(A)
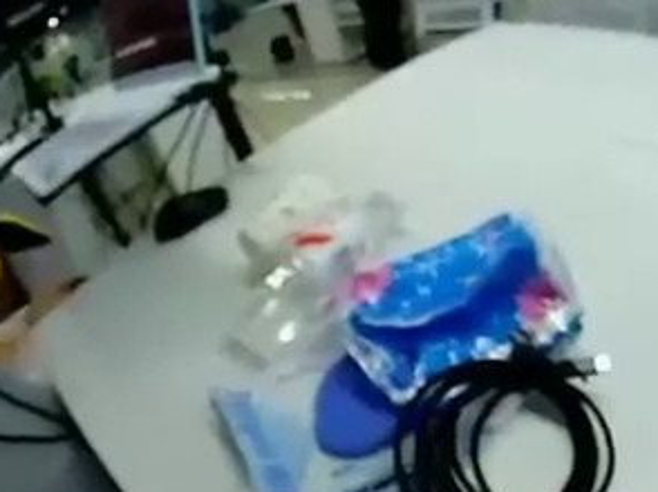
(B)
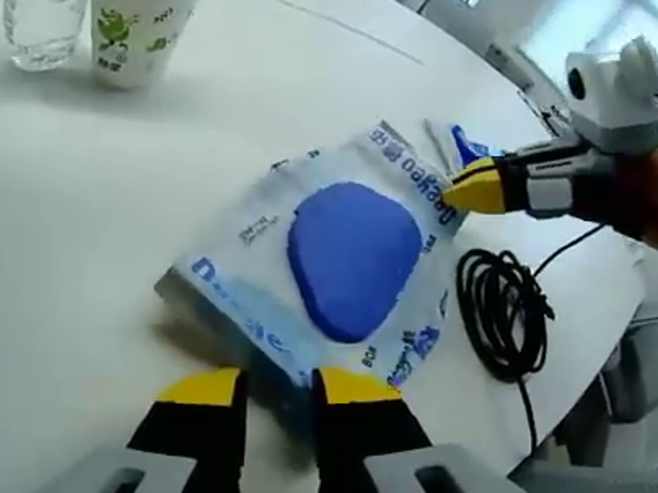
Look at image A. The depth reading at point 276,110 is 3.42 meters.
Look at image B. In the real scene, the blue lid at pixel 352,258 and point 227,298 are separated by 0.07 meters, point to point.
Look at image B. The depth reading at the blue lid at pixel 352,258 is 0.18 meters.
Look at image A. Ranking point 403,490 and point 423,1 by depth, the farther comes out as point 423,1.
